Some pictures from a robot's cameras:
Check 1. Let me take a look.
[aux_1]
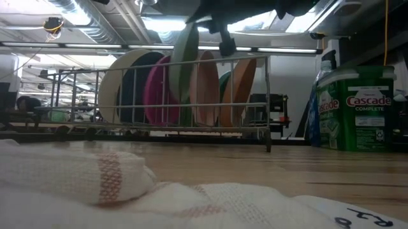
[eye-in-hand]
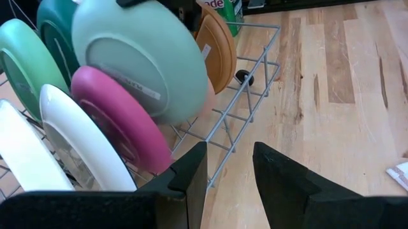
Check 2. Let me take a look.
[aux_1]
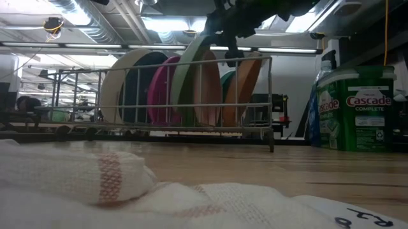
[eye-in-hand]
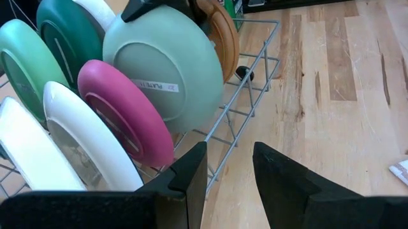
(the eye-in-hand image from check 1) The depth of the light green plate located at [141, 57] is 0.234 meters.
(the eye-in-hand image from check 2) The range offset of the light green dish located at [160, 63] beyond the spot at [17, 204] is 0.227 meters.
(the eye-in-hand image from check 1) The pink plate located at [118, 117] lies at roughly 0.242 meters from the camera.
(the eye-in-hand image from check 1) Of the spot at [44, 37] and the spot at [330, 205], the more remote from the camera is the spot at [44, 37].
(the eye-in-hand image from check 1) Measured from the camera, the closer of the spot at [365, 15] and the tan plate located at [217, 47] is the tan plate located at [217, 47].
